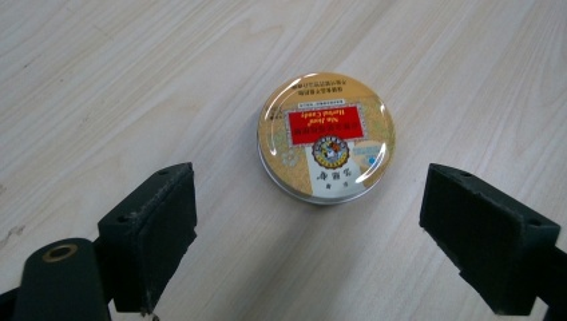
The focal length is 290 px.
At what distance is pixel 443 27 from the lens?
20.2cm

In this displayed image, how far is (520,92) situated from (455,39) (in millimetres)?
54

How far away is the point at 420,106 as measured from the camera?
180 millimetres

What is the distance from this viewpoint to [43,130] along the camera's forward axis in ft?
0.555

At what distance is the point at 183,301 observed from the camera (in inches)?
5.58

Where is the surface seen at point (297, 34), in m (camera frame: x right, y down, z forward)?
(0.009, -0.086, 0.196)

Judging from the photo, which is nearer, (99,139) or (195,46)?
(99,139)

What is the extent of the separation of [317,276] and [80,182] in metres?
0.138

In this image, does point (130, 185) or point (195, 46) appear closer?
point (130, 185)

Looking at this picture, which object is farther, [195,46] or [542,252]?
[195,46]

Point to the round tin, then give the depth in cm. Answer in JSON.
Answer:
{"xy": [326, 137], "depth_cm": 14.6}

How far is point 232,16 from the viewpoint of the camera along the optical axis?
20.0cm

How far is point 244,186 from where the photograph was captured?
16.1 cm

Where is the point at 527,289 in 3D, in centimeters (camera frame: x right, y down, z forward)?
(5.5, 2.9, 6.5)

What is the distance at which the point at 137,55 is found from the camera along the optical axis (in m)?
0.188

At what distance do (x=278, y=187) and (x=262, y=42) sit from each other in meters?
0.100

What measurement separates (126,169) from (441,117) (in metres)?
0.189

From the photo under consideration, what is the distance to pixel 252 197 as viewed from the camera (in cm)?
15.9
